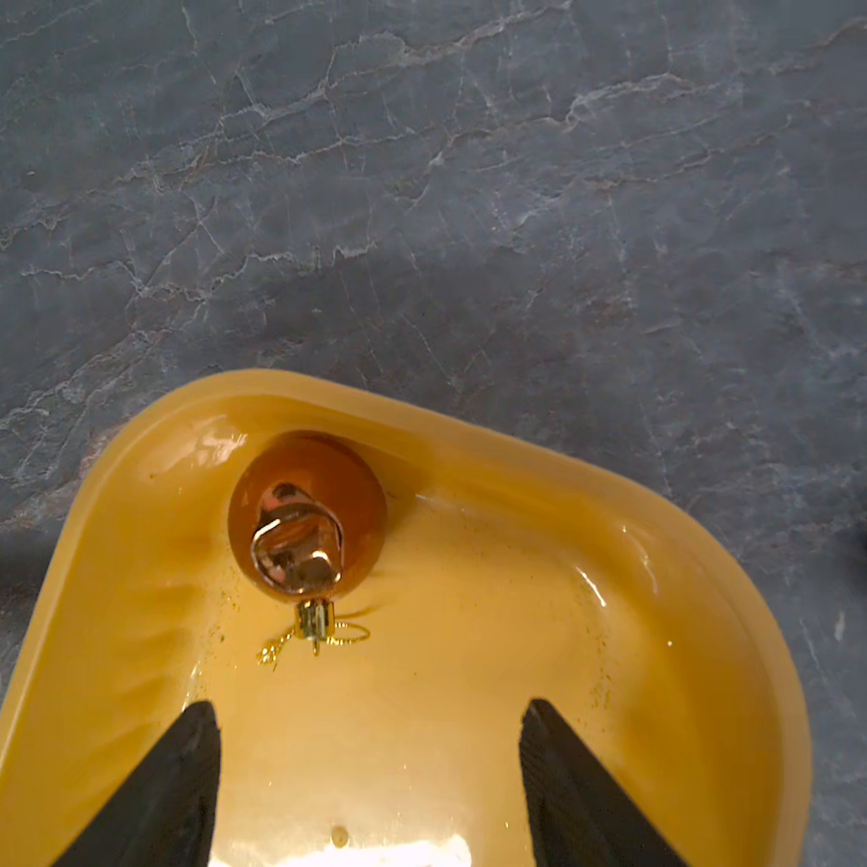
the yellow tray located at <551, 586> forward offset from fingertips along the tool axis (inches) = 2.5
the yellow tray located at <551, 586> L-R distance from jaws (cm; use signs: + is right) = 5.4
